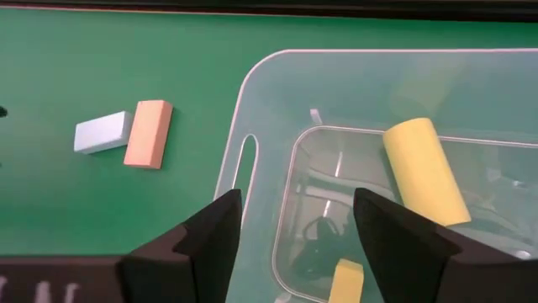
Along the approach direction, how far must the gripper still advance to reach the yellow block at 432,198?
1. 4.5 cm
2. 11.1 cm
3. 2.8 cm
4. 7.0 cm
3.
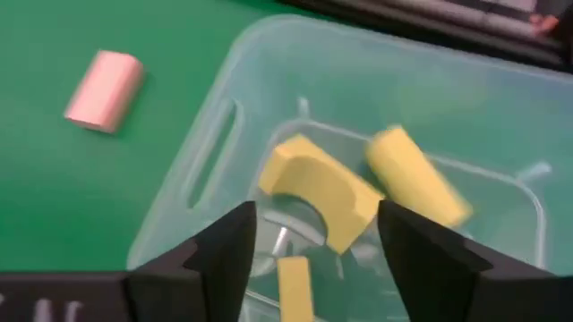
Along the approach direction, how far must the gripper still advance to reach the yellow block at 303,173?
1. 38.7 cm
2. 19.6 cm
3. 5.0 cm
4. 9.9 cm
3.
